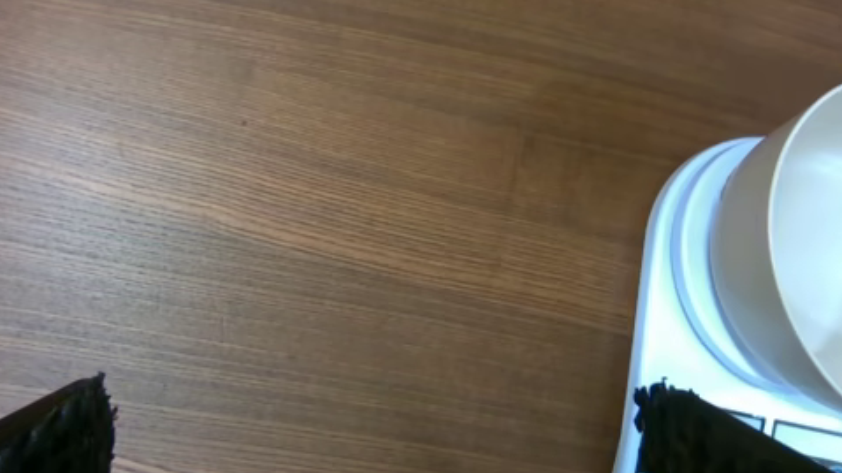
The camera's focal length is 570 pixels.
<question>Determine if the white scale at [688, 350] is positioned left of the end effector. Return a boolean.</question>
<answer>false</answer>
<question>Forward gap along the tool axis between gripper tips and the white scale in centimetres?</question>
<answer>17.2 cm</answer>
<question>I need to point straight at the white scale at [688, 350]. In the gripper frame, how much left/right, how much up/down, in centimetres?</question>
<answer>16.1 cm to the right; 12.9 cm down</answer>
